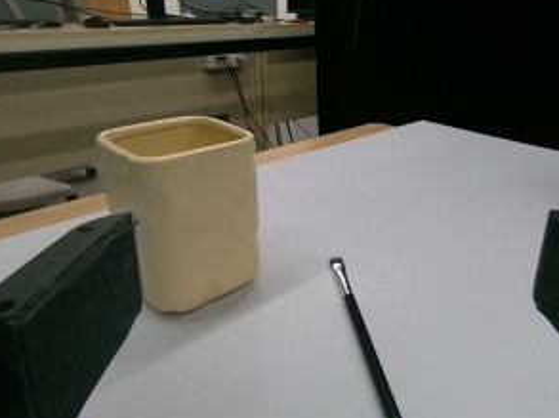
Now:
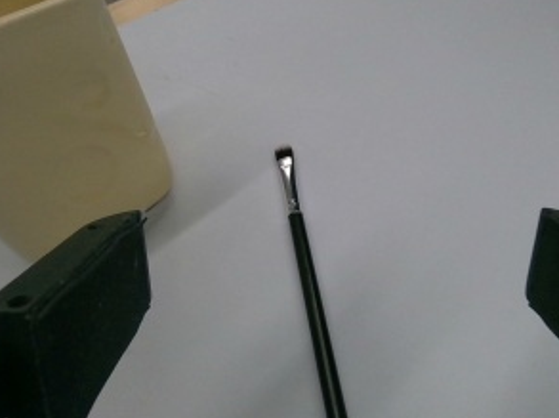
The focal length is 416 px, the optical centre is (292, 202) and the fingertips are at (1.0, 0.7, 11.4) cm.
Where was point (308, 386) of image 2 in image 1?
[368, 397]
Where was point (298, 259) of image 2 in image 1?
[353, 323]
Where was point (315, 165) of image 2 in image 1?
[358, 269]
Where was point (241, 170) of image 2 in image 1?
[303, 271]
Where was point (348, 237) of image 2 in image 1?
[388, 311]
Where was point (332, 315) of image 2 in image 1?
[382, 358]
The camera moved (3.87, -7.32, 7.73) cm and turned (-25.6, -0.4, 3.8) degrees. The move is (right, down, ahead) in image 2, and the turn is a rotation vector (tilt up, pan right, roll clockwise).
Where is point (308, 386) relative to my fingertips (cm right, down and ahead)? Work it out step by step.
In image 1: (368, 397)
Lens distortion: small
Without the rotation = (368, 397) rotated by (25.6, 0.4, -3.8) degrees = (370, 194)
Shift in y = 194 − 386 = -192 px
Pixels from centre = 194 − 202 = -8 px
Depth = (focal length × move down − pixels from centre × move ahead) / shift = (416 × (-7.32) − (-8) × 7.73) / (-192) = (-3045.12 − (-61.84)) / (-192) = -2983.28 / (-192) = 15.5 cm
Right of the camera = (x − centre x) × depth / focal length = (308 − 292) × 15.5 / 416 = 0.6 cm
Down from the camera = (y − centre y) × depth / focal length = (386 − 202) × 15.5 / 416 = 6.9 cm
From the fingertips = (right, down, depth) − fingertips = (0.6, 6.9, 15.5) − (1.0, 0.7, 11.4) = (-0.4, 6.2, 4.1) cm
Between the fingers? no
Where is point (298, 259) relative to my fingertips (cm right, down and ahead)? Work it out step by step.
In image 1: (353, 323)
Lens distortion: small
Without the rotation = (353, 323) rotated by (25.6, 0.4, -3.8) degrees = (356, 129)
Shift in y = 129 − 259 = -130 px
Pixels from centre = 129 − 202 = -73 px
Depth = (focal length × move down − pixels from centre × move ahead) / shift = (416 × (-7.32) − (-73) × 7.73) / (-130) = (-3045.12 − (-564.29)) / (-130) = -2480.83 / (-130) = 19.1 cm
Right of the camera = (x − centre x) × depth / focal length = (298 − 292) × 19.1 / 416 = 0.3 cm
Down from the camera = (y − centre y) × depth / focal length = (259 − 202) × 19.1 / 416 = 2.6 cm
From the fingertips = (right, down, depth) − fingertips = (0.3, 2.6, 19.1) − (1.0, 0.7, 11.4) = (-0.7, 1.9, 7.7) cm
Between the fingers? no
